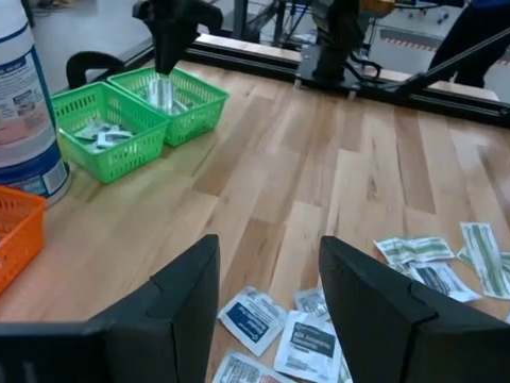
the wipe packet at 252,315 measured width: 5 centimeters
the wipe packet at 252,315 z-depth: 31 centimeters
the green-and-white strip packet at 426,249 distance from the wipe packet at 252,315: 22 centimeters
